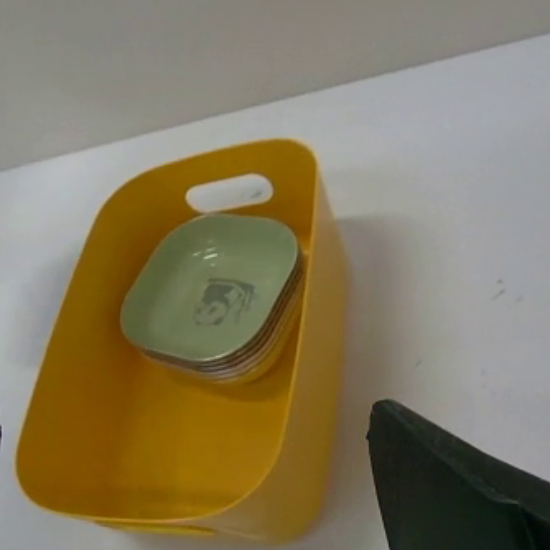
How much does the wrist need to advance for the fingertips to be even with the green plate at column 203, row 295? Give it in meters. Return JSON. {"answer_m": 0.312}
